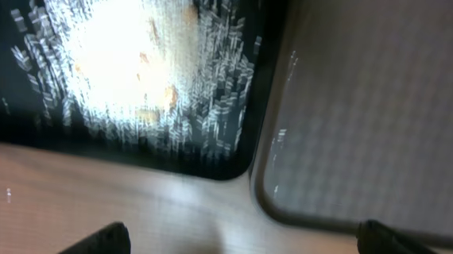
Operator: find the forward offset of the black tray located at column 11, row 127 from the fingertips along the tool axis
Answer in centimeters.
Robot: 13.3 cm more.
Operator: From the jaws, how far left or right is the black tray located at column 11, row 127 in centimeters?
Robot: Maybe 19.8 cm to the left.
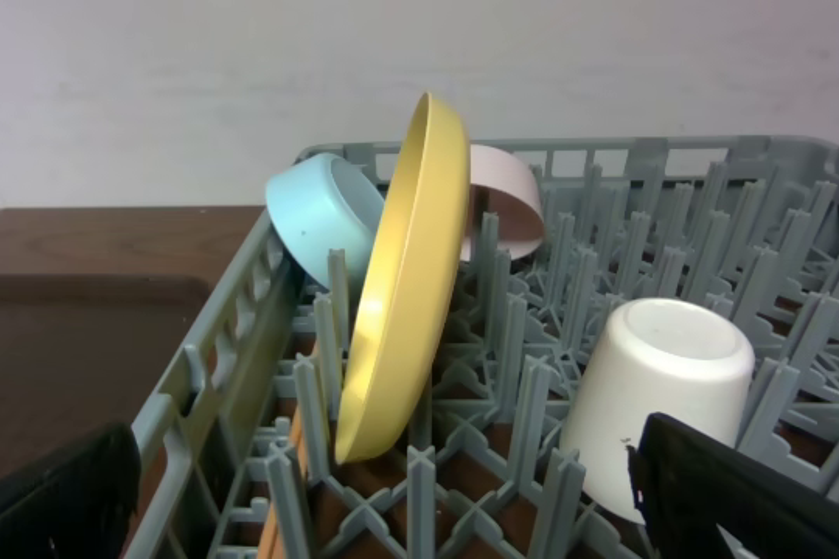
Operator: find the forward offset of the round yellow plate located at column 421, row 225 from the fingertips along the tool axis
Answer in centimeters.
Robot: 9.4 cm more.
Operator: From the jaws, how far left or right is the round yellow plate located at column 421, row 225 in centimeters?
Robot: Maybe 1.5 cm to the right.
